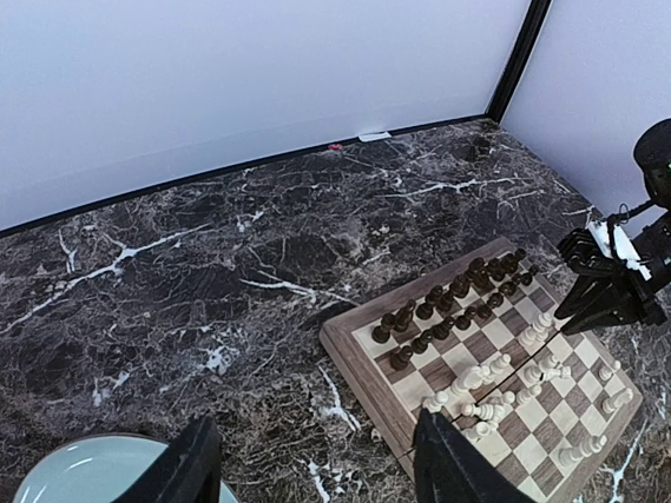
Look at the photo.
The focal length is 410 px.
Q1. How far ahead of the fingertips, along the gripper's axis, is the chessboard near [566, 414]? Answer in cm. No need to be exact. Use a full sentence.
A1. The along-axis distance from the fingertips to the chessboard near [566, 414] works out to 15cm.

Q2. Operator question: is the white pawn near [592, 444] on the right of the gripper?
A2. Yes.

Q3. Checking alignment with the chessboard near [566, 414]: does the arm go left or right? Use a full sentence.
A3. In this image, the chessboard near [566, 414] sits on the gripper's right.

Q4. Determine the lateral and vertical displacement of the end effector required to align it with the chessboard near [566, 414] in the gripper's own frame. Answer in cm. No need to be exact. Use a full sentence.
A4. To center the chessboard near [566, 414] on the tool axis, the gripper moves 26cm right and 22cm down.

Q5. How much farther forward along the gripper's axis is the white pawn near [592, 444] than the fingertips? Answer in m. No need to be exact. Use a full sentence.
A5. Measured along the approach axis, the fingertips are short of the white pawn near [592, 444] by 0.10m.

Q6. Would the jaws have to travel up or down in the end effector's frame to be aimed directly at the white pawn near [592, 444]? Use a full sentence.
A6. In gripper coordinates, pointing straight at the white pawn near [592, 444] requires the gripper to move down.

